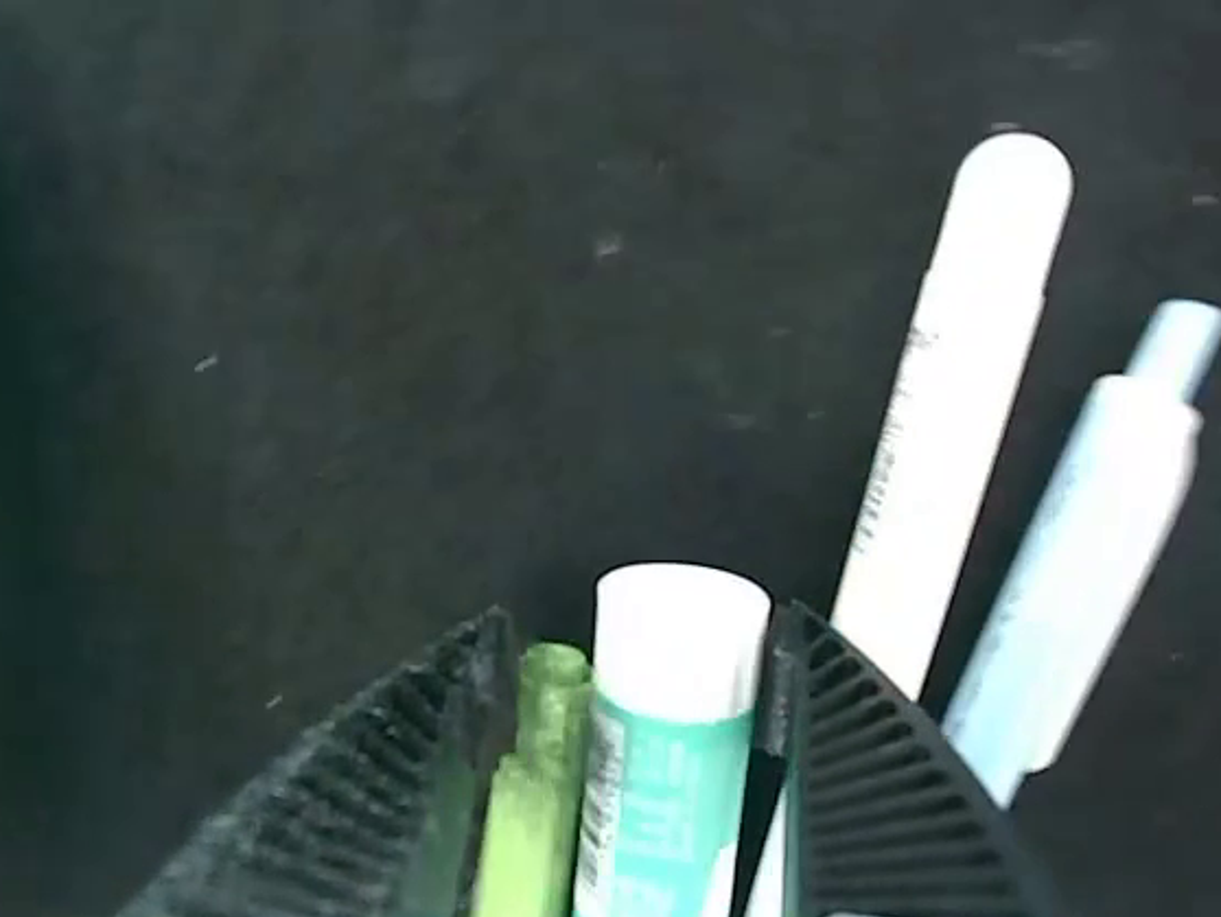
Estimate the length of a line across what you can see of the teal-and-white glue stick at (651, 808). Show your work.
Actual span: about 1.9 cm
Edge pixels: (582, 803), (741, 816)
Span in pixels = sqrt((741 - 582)^2 + (816 - 803)^2) = 160 px
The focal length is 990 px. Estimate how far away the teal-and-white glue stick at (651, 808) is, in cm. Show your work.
Depth = focal length * actual span / span in pixels = 990 * 1.9 / 160 = 11.8 cm
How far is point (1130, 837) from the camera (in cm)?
13.6
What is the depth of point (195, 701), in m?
0.13
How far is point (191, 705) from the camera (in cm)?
13.4
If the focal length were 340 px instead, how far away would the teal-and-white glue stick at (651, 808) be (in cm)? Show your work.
Depth = focal length * actual span / span in pixels = 340 * 1.9 / 160 = 4.0 cm
